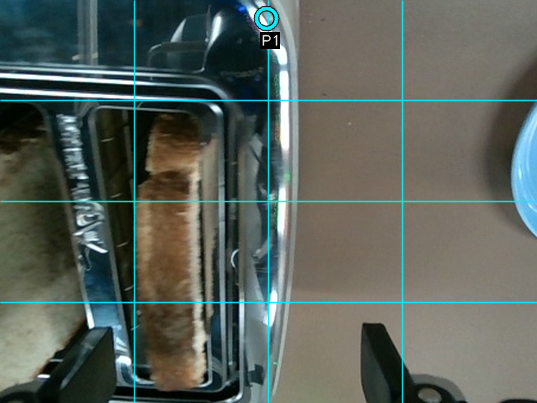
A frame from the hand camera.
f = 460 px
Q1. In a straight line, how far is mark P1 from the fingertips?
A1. 11.0 cm.

